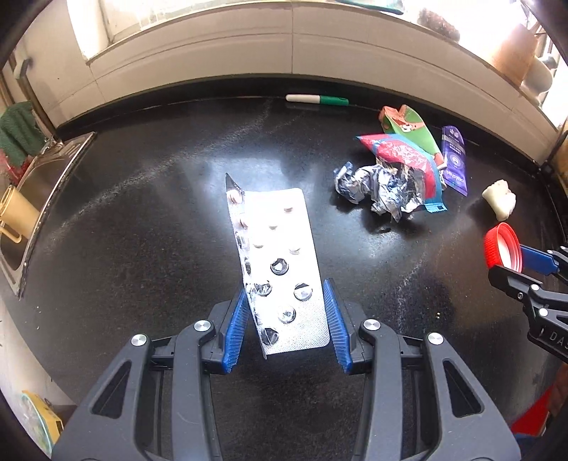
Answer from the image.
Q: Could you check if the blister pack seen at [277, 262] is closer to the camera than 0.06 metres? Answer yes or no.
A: no
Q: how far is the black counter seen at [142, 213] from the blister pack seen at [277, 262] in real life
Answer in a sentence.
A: The distance of the blister pack seen at [277, 262] from the black counter seen at [142, 213] is about 0.183 metres.
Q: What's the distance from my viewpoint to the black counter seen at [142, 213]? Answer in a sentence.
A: The black counter seen at [142, 213] is at a depth of 0.212 metres.
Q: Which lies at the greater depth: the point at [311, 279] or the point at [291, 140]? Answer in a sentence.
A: In this photo, of the point at [311, 279] and the point at [291, 140], the more distant one is the point at [291, 140].
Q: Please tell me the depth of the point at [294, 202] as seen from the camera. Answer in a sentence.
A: From the viewpoint of this photo, the point at [294, 202] is 0.142 metres away.
